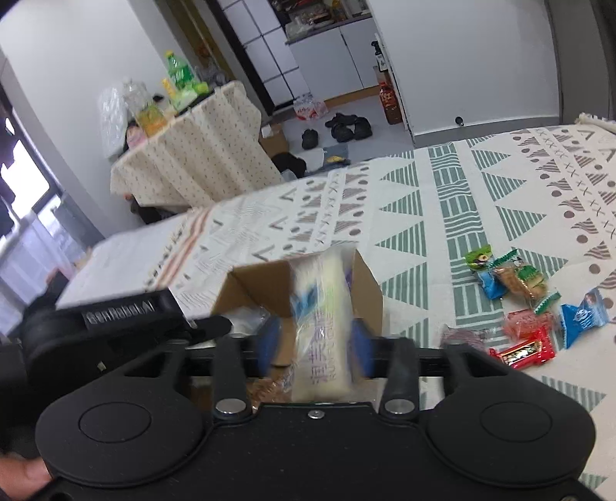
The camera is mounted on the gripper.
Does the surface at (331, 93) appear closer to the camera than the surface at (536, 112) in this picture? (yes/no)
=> No.
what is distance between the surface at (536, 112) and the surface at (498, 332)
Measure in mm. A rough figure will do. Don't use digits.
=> One thousand five hundred thirty-seven millimetres.
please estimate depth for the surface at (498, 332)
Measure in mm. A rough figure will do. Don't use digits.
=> Two hundred thirty-two millimetres.
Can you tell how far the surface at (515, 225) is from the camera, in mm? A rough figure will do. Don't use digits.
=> Three hundred six millimetres.
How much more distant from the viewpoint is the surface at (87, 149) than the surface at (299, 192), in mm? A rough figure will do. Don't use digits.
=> Five hundred eighty-three millimetres.
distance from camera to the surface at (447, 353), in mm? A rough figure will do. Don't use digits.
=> Eighty millimetres.
